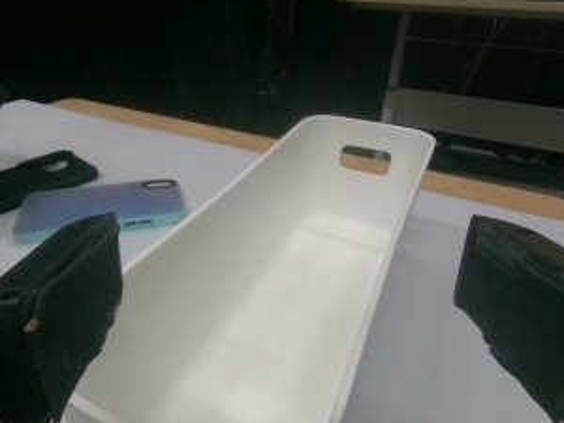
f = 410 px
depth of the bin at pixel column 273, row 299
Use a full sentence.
Seen from the camera, the bin at pixel column 273, row 299 lies at a depth of 281 mm.
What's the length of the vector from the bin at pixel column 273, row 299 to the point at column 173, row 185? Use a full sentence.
The segment joining the bin at pixel column 273, row 299 and the point at column 173, row 185 has a length of 177 mm.
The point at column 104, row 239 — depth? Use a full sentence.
The distance from the camera to the point at column 104, row 239 comes out to 82 mm.
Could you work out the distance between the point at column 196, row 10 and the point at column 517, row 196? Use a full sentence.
The distance from the point at column 196, row 10 to the point at column 517, row 196 is 1295 mm.
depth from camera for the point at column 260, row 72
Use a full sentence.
Judging by eye, the point at column 260, row 72 is 2016 mm from the camera.
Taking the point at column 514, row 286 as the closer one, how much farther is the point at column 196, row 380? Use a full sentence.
Seen from the camera, the point at column 196, row 380 lies further off than the point at column 514, row 286 by about 141 mm.
